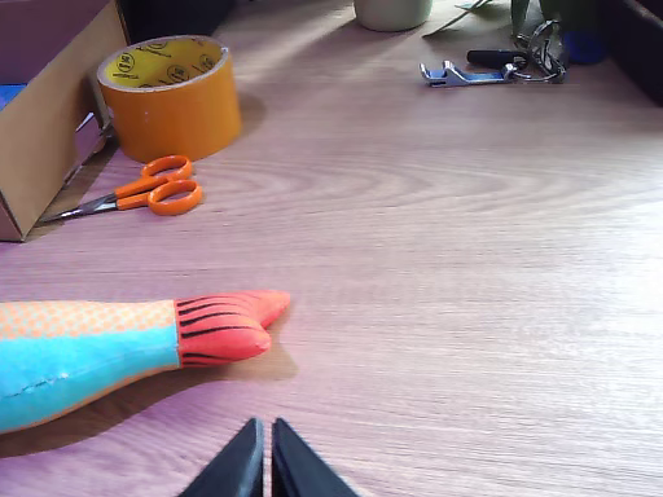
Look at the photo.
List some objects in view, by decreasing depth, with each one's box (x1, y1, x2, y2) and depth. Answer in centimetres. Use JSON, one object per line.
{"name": "black plastic part", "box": [466, 49, 528, 70], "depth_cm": 41.8}
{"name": "orange tape roll", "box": [97, 36, 241, 162], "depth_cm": 35.7}
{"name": "orange scissors", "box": [39, 155, 202, 224], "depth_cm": 35.3}

